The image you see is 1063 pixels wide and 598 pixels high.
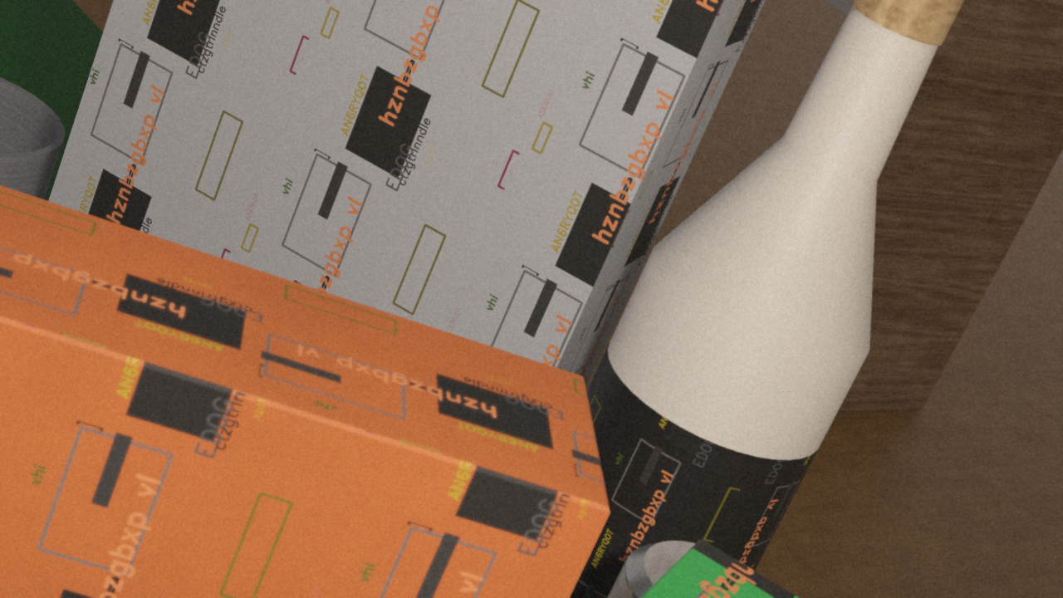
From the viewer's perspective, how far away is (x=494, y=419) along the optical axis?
423mm

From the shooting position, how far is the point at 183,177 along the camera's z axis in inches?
27.46

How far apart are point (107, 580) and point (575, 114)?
27.6 cm

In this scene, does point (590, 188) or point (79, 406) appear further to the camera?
point (590, 188)

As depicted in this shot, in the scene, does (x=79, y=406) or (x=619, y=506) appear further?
(x=619, y=506)

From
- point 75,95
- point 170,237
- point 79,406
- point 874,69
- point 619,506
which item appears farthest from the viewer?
point 75,95

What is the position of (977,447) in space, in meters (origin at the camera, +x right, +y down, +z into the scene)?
(0.749, 0.249, 3.326)

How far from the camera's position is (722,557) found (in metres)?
0.511

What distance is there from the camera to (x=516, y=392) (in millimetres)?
438

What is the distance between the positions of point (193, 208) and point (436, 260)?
0.095m

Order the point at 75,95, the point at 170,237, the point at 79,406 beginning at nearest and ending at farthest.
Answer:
1. the point at 79,406
2. the point at 170,237
3. the point at 75,95

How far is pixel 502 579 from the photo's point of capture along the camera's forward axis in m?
0.413

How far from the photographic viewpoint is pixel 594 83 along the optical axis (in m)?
0.630

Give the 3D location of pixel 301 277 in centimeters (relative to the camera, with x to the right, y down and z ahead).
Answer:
(-8.0, -0.7, 68.8)

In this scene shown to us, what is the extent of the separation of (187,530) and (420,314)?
276mm

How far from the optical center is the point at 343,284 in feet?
2.240

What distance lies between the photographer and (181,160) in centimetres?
69.6

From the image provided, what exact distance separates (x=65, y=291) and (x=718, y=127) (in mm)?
4058

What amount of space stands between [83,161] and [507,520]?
356 millimetres

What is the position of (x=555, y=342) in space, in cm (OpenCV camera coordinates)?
(0.8, 1.4, 65.7)

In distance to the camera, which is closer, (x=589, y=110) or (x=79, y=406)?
(x=79, y=406)

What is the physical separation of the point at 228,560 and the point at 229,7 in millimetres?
311

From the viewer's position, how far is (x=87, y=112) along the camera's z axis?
2.317 feet
